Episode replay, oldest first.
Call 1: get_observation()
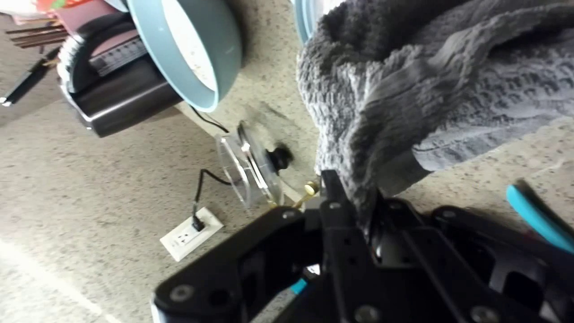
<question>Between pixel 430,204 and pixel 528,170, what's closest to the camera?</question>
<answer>pixel 528,170</answer>
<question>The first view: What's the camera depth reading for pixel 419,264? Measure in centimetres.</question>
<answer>9.2</answer>
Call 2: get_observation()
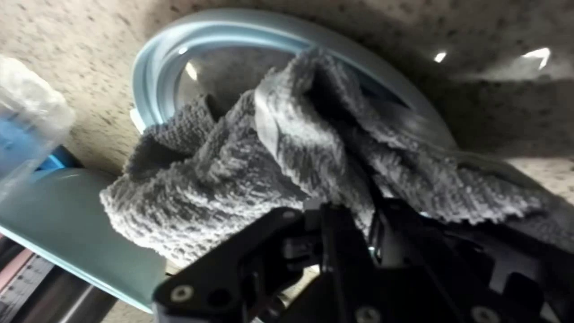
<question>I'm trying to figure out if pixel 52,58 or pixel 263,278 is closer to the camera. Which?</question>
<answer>pixel 263,278</answer>
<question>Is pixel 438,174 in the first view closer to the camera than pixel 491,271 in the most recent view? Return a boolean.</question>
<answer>False</answer>
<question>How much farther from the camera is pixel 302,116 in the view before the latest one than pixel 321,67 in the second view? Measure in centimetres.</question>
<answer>39.3</answer>
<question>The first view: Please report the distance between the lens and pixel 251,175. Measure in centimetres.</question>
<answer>54.7</answer>
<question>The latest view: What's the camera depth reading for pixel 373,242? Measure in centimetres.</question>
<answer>13.7</answer>
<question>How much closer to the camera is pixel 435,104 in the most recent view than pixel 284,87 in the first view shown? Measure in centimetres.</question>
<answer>37.7</answer>
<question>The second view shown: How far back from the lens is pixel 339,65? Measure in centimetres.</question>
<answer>11.8</answer>
